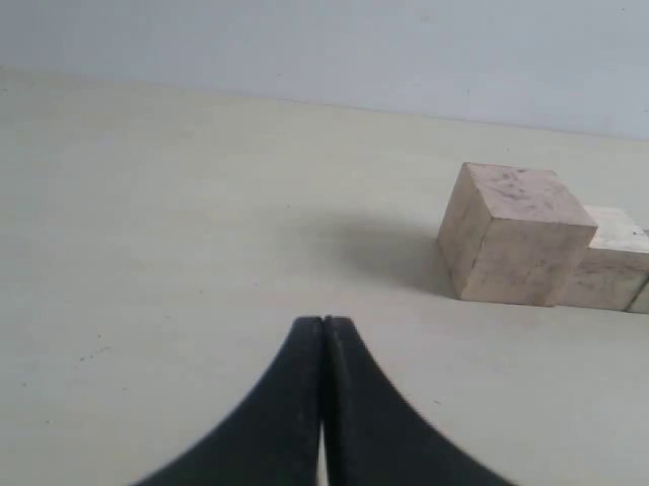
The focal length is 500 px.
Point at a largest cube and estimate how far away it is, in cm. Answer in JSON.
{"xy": [517, 233], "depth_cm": 33.8}
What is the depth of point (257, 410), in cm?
7.7
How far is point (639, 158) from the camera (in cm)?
60.9
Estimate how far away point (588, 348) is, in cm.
35.0
